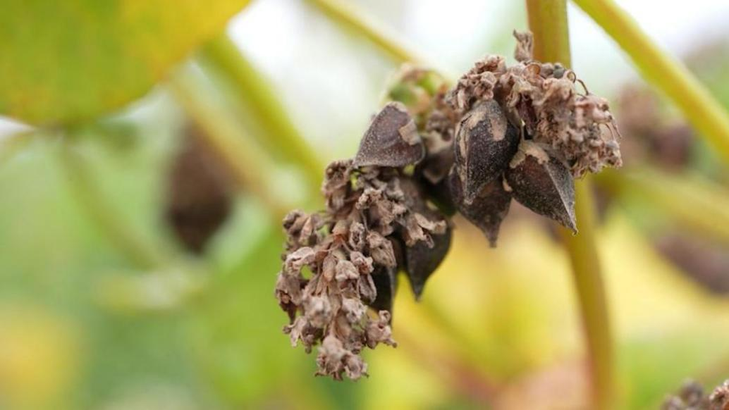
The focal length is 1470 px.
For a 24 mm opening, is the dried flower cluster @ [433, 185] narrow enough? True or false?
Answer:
true
